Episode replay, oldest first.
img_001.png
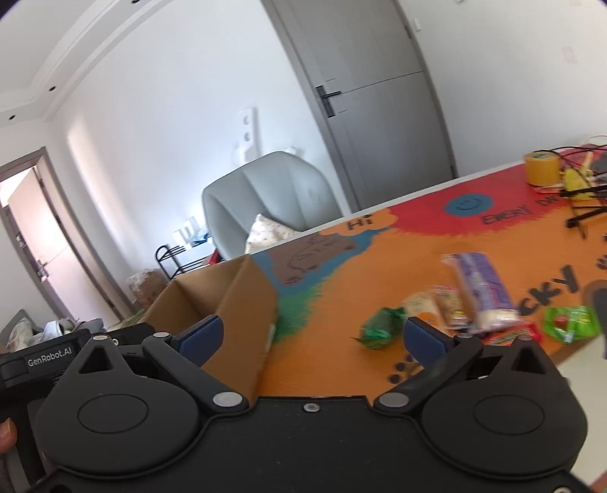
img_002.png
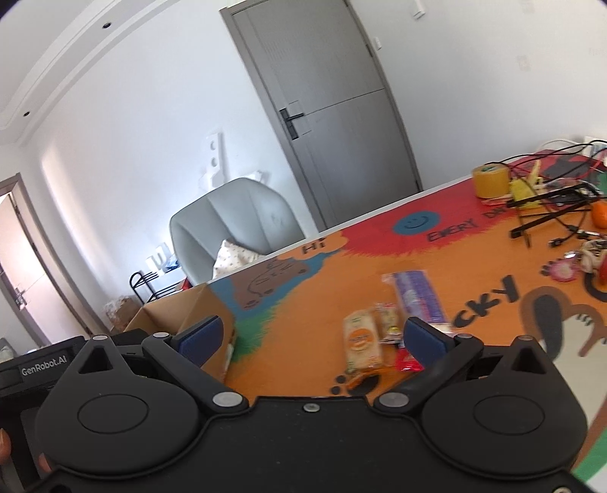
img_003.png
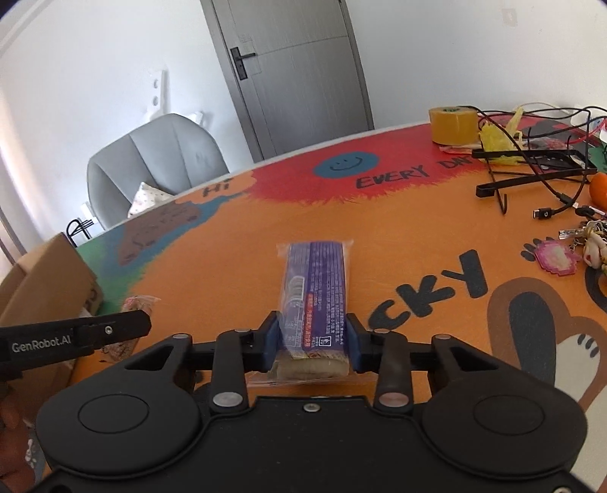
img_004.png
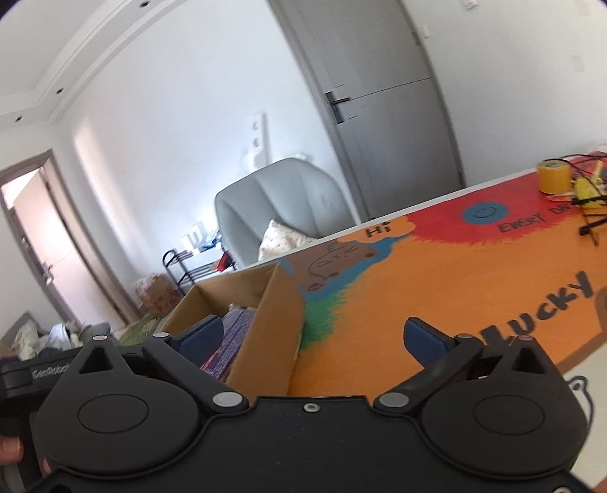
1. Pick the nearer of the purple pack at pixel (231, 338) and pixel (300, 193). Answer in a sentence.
Of the two, the purple pack at pixel (231, 338) and pixel (300, 193), the one nearest the camera is the purple pack at pixel (231, 338).
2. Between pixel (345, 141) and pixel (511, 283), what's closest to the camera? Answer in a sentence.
Of pixel (345, 141) and pixel (511, 283), nearest the camera position is pixel (511, 283).
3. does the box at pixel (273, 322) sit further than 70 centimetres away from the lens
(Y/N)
N
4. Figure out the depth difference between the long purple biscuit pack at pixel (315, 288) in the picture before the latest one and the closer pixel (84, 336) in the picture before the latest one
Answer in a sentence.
Compared with pixel (84, 336) in the picture before the latest one, the long purple biscuit pack at pixel (315, 288) in the picture before the latest one is farther from the lens by 5.8 centimetres.
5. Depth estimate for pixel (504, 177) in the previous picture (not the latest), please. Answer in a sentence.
The distance from the camera to pixel (504, 177) in the previous picture (not the latest) is 27.3 centimetres.
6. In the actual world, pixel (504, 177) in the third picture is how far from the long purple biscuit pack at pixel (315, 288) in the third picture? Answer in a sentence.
The vector from pixel (504, 177) in the third picture to the long purple biscuit pack at pixel (315, 288) in the third picture has a length of 27.9 centimetres.
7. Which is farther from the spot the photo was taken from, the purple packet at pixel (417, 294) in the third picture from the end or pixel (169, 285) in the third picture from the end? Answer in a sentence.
Between the purple packet at pixel (417, 294) in the third picture from the end and pixel (169, 285) in the third picture from the end, the more distant from the lens is pixel (169, 285) in the third picture from the end.
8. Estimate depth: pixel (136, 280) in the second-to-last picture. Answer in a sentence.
The distance between the camera and pixel (136, 280) in the second-to-last picture comes out to 29.9 centimetres.
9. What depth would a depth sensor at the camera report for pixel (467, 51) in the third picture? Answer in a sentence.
The distance between the camera and pixel (467, 51) in the third picture comes out to 63.9 centimetres.
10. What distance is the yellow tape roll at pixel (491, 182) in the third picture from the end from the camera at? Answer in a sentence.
The camera is separated from the yellow tape roll at pixel (491, 182) in the third picture from the end by 45.8 centimetres.
